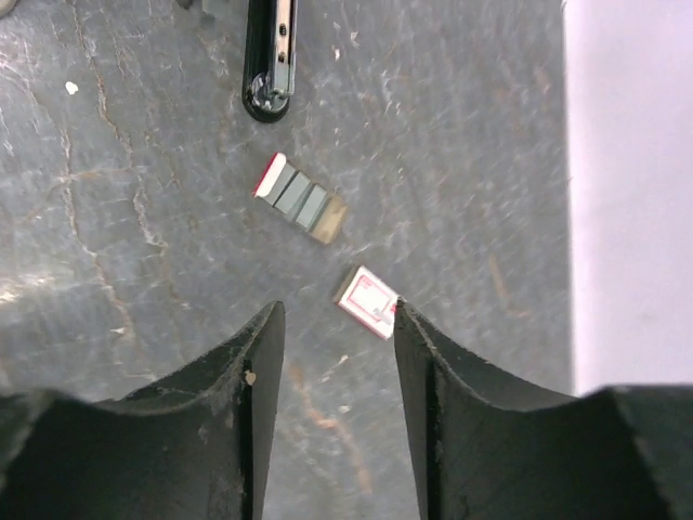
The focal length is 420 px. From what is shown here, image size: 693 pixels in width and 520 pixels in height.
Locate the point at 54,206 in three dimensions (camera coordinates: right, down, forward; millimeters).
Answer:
(-180, -34, 260)

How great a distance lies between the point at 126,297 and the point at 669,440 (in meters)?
0.308

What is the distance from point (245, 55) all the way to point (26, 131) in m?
0.154

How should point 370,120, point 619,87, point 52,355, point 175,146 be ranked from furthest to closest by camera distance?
point 619,87, point 370,120, point 175,146, point 52,355

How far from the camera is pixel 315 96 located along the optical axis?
1.154 feet

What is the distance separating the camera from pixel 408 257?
41.8 centimetres

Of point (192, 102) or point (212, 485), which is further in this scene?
point (192, 102)

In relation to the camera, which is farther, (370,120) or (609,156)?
(609,156)

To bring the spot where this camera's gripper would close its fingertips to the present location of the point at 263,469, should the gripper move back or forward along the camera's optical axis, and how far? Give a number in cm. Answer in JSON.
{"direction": "back", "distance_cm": 3.7}

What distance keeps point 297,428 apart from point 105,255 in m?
0.208

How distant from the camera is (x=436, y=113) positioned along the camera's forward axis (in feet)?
1.396

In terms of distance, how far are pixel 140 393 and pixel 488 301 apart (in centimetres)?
46.0

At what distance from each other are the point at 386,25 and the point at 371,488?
44.1 cm

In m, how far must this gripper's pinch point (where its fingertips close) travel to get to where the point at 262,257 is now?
0.199

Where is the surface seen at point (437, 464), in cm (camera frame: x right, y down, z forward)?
(1.9, 4.2, 8.8)

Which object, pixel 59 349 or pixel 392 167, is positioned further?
pixel 392 167

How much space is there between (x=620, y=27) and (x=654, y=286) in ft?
1.057

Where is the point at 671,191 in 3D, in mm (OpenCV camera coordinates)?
(390, -83, 499)

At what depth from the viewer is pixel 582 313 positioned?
0.602m

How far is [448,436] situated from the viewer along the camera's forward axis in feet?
0.258

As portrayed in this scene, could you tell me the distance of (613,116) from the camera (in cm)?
53.4

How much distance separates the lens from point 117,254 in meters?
0.281

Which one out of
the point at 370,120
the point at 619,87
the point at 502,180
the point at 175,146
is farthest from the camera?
the point at 619,87

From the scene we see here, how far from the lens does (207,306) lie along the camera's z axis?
1.036 feet

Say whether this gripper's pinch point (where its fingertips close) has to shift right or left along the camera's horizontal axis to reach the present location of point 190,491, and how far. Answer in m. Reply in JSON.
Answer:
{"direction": "left", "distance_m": 0.021}

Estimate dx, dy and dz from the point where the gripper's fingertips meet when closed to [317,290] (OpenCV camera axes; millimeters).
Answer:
(-21, 8, 217)

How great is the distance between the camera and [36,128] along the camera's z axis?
25.3cm
